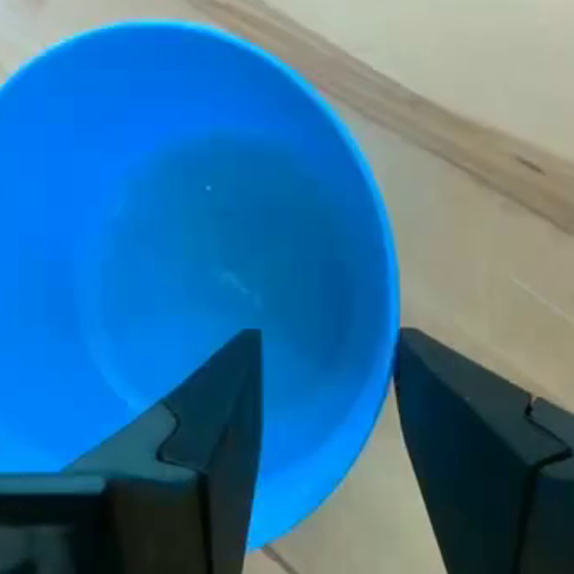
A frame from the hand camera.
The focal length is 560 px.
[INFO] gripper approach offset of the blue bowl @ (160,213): 53 millimeters
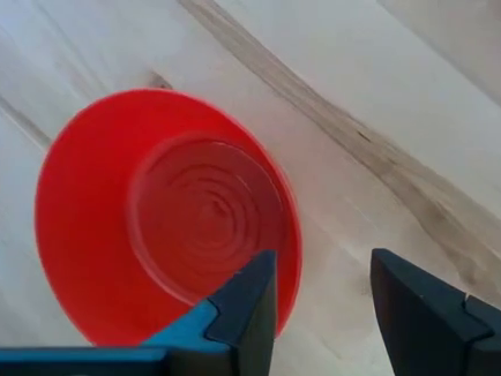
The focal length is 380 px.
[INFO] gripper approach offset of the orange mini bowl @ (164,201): 87 millimeters
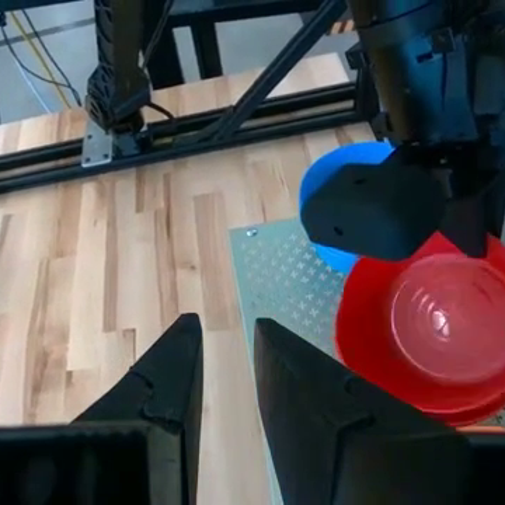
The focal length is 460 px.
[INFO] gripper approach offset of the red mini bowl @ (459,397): 139 millimeters
